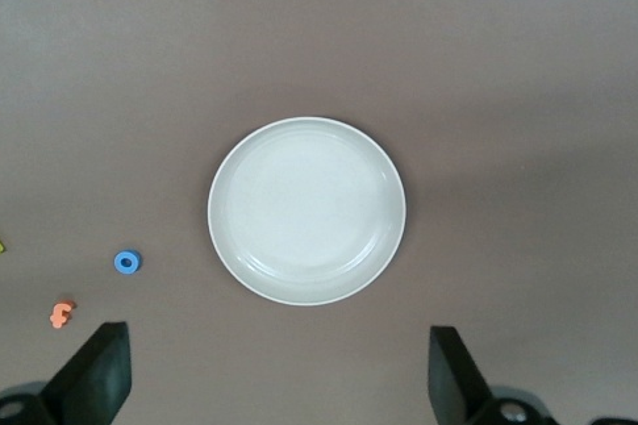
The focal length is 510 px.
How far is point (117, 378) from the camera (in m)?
0.141
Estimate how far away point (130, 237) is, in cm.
53.4
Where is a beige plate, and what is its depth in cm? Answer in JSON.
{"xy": [305, 211], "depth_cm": 53.1}
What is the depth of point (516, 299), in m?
0.565
